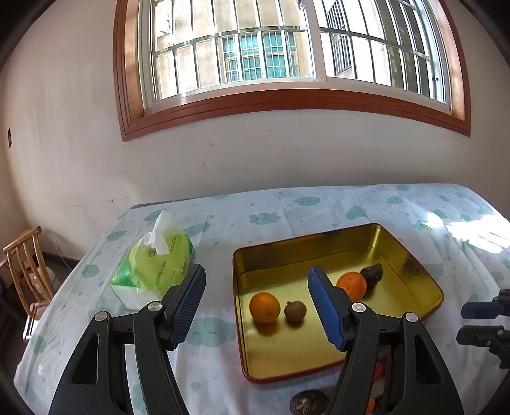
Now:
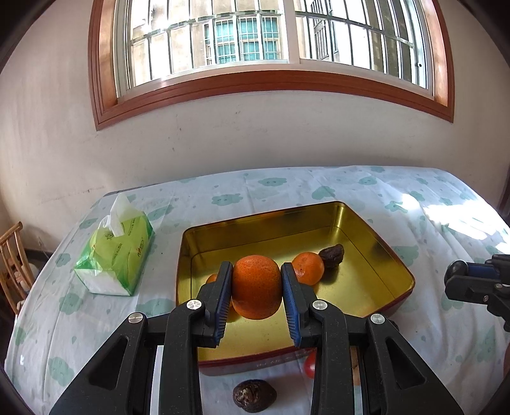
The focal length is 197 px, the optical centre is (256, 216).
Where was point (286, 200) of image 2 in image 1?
[323, 221]
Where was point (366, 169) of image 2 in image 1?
[393, 188]
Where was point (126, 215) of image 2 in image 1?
[167, 233]
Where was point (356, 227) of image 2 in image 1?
[390, 246]
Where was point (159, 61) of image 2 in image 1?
[185, 74]
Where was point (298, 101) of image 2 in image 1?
[327, 120]
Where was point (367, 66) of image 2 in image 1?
[387, 82]
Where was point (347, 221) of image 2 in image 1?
[381, 241]
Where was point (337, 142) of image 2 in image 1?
[364, 161]
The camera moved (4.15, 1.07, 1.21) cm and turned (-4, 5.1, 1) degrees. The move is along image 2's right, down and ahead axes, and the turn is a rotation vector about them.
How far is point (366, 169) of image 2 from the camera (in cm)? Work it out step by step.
Same point in image 1: (393, 188)
Lens distortion: too large to triangulate
Depth: about 49.9 cm
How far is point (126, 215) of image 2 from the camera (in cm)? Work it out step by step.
Same point in image 1: (167, 233)
Lens distortion: too large to triangulate
Depth: about 23.9 cm
